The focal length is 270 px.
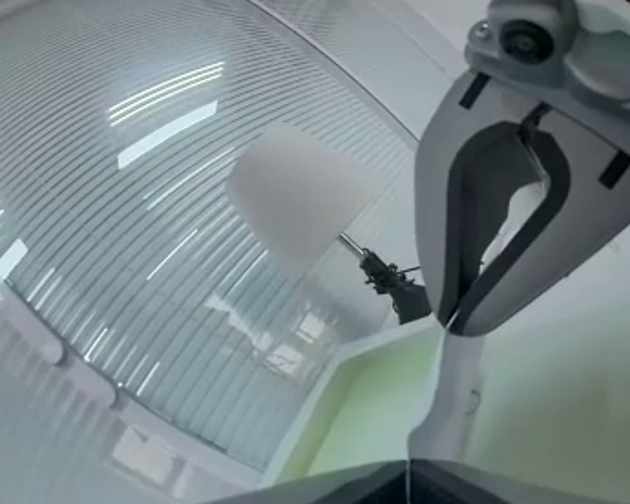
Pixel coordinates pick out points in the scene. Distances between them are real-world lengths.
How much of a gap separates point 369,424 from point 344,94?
0.86 metres

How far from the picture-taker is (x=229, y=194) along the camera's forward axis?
0.38 meters

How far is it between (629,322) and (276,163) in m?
0.37

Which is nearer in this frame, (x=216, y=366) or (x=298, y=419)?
(x=298, y=419)

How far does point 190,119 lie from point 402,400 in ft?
2.03

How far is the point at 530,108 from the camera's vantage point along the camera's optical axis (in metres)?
0.08

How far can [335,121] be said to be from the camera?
0.73 meters

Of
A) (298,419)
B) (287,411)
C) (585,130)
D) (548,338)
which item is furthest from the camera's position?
(287,411)

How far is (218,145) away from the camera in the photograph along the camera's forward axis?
556 mm

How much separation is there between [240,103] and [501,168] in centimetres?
64.5

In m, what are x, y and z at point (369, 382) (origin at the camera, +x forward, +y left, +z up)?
(0.331, -0.066, -0.171)

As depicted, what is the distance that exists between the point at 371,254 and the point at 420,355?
16.6cm

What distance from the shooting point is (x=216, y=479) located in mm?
311

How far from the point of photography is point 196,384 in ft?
1.20

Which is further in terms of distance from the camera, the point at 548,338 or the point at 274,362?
the point at 274,362

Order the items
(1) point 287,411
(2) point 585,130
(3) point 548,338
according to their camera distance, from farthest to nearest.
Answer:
(1) point 287,411 > (3) point 548,338 > (2) point 585,130

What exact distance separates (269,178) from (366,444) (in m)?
0.32

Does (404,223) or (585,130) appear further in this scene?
(404,223)

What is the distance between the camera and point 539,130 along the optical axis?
7.7 centimetres

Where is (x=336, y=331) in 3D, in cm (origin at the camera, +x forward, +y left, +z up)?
(47.8, -3.5, -13.9)

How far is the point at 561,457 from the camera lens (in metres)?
0.09

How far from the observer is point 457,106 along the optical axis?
0.329 ft

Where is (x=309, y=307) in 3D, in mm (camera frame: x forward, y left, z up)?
(480, 11, -94)
